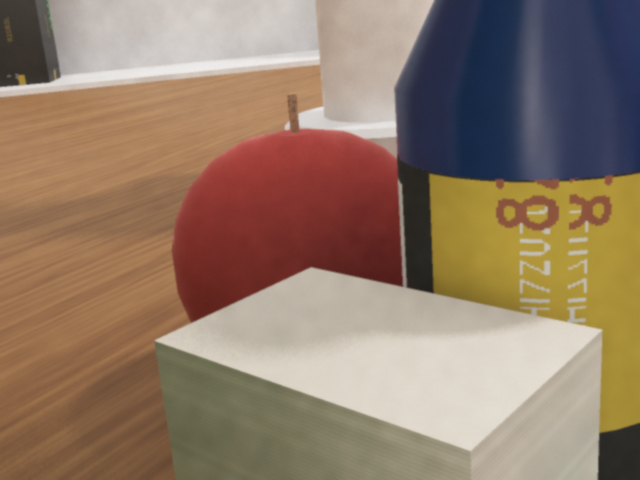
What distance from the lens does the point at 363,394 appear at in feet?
0.337

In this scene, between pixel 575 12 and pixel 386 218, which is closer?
pixel 575 12

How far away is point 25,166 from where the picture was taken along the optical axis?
0.561 metres

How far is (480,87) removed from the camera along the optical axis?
123mm

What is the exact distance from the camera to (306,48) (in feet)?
4.164

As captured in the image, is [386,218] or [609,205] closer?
[609,205]

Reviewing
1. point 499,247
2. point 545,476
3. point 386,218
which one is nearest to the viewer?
point 545,476

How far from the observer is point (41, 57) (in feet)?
3.535

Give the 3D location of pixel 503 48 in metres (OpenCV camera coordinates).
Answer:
(0.028, -0.029, 0.122)

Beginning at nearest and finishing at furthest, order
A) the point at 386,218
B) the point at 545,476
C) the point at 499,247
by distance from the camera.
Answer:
the point at 545,476 → the point at 499,247 → the point at 386,218

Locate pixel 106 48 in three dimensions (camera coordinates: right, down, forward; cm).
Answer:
(-32.1, -28.8, 119.9)

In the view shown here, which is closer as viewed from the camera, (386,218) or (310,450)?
(310,450)

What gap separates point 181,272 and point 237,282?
0.022 m

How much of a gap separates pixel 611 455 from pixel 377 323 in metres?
0.049

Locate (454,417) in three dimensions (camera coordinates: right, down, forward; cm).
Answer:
(1.6, 2.1, 9.6)

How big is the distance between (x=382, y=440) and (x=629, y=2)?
3.02 inches

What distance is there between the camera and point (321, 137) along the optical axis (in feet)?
0.680

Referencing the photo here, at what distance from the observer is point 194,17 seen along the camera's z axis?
1.216m

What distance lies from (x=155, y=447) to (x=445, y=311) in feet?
0.329

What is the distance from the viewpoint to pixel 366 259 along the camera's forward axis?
0.190 meters

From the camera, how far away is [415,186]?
0.453 feet

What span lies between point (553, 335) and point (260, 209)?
0.299 feet

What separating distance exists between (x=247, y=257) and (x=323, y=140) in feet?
0.126
